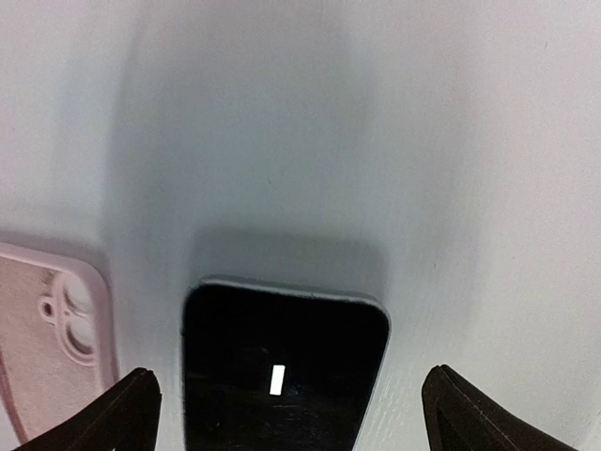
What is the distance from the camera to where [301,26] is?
0.101 metres

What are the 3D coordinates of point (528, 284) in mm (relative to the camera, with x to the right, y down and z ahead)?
(104, 26, 116)

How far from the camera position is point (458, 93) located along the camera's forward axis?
105mm

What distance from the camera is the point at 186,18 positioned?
98mm

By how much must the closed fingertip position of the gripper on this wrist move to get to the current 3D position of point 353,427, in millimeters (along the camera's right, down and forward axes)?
(25, 30, 20)

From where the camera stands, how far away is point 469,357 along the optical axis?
0.119 m

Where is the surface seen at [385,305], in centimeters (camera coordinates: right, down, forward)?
(3.4, 2.9, 11.4)

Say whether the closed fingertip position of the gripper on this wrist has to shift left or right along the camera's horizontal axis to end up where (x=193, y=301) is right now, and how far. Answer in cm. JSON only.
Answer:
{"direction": "left", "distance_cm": 3.2}

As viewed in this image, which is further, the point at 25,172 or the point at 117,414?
the point at 25,172

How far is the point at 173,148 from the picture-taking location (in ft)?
0.342

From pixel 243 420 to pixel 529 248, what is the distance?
13.8 centimetres

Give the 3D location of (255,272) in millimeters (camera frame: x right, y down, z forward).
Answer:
(-13, 16, 110)

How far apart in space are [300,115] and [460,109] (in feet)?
0.202

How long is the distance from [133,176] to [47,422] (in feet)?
0.480

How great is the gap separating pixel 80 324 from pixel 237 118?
0.104 metres

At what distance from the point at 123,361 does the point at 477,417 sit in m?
0.128

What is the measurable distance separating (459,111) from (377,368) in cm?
10.1

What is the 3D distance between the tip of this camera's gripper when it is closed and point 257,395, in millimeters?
22

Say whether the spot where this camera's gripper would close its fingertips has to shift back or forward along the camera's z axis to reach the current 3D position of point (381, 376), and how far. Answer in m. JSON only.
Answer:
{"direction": "forward", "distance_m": 0.024}

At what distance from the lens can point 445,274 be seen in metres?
0.113

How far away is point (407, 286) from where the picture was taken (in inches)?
4.45

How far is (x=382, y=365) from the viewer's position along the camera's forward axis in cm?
11.7

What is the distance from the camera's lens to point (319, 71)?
10.3 centimetres
